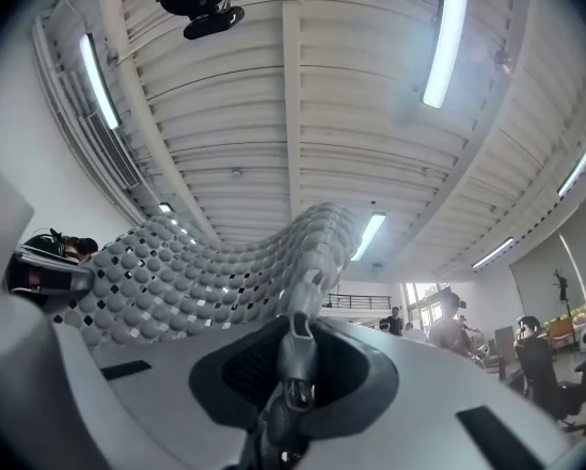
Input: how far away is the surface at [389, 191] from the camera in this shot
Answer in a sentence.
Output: The z-distance from the camera to the surface at [389, 191] is 176.4 centimeters.
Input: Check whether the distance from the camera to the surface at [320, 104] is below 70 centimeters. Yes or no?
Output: no
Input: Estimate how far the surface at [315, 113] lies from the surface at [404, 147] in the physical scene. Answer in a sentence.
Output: A straight line from the surface at [404, 147] to the surface at [315, 113] would be 94.2 centimeters long.
